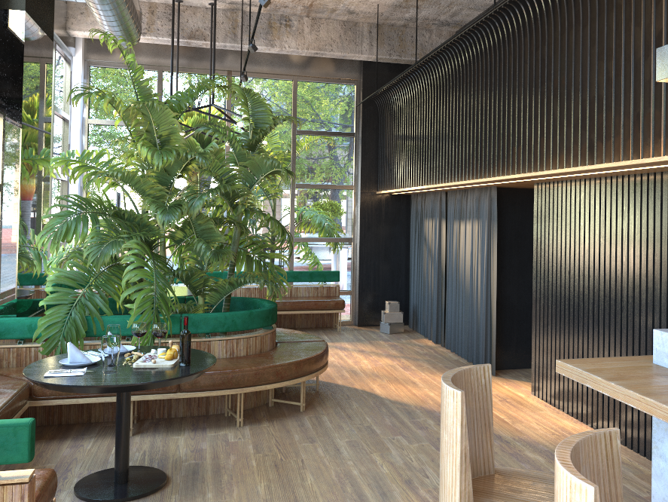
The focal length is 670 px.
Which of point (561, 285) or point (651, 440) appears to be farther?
point (561, 285)

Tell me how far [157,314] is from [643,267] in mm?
3704

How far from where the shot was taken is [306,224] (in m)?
10.3

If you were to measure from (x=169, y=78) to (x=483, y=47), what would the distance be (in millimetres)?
5270

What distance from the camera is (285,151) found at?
1014cm

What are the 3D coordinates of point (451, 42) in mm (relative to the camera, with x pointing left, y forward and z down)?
(-1204, 6703, -2148)

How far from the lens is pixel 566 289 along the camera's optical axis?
5.71 meters

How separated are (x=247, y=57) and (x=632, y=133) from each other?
4187 mm

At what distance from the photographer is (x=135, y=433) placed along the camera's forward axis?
535 centimetres

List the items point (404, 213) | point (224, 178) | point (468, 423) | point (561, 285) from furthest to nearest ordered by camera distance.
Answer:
point (404, 213), point (224, 178), point (561, 285), point (468, 423)

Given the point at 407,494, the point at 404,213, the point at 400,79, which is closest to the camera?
the point at 407,494

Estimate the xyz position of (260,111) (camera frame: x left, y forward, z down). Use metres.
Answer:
(0.71, 6.53, -1.36)

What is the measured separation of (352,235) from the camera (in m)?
10.4

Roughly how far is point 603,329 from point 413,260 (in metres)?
4.90

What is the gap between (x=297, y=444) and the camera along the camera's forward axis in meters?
5.07

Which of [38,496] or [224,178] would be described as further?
[224,178]

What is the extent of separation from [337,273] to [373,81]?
2.99m

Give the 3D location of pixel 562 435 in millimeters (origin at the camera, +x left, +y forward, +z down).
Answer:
(-1789, 5192, 1437)

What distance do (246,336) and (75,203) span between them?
72.6 inches

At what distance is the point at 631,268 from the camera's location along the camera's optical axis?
480 cm

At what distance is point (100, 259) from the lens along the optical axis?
5557mm

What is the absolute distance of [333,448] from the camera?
16.3 feet

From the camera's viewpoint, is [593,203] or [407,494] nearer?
[407,494]
